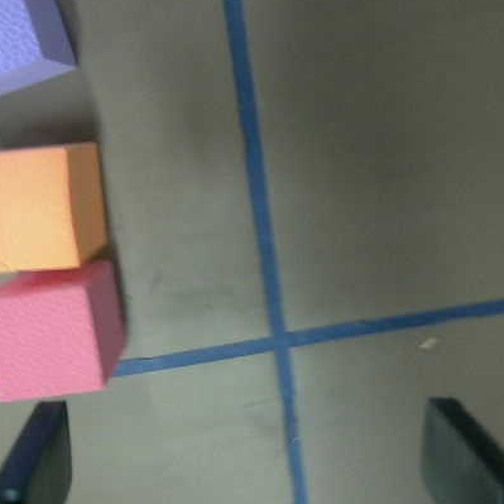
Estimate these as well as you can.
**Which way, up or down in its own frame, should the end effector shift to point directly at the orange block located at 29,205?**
up

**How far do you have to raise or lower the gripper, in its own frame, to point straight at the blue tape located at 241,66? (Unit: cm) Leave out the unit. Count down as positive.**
-11.4

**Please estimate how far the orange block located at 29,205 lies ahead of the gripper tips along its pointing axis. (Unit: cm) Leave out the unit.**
13.7

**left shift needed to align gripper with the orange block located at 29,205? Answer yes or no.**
yes

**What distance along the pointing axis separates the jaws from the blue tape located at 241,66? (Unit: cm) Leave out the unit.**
18.8

